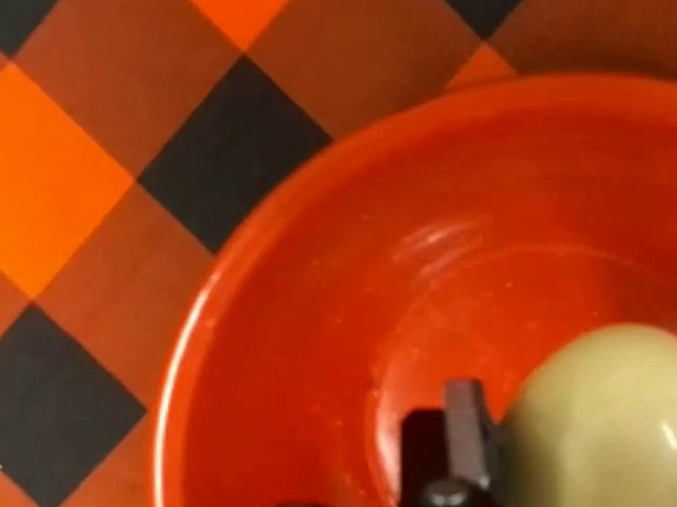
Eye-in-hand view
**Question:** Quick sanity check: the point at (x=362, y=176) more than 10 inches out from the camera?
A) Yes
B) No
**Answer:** B

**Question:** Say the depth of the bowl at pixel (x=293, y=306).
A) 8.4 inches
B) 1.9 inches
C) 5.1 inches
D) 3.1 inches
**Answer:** A

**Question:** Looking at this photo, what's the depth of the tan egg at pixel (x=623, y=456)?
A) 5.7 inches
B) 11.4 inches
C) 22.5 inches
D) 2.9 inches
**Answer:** A

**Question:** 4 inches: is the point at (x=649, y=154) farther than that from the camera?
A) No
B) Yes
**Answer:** B

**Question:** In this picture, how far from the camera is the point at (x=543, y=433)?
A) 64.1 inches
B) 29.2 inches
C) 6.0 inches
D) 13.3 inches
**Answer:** C

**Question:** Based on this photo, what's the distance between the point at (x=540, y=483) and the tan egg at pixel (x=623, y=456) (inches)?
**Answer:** 0.5 inches.

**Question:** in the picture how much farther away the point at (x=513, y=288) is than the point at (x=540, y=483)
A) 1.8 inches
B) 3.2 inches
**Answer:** B

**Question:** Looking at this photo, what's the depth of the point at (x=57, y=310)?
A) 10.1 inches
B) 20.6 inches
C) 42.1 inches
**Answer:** A

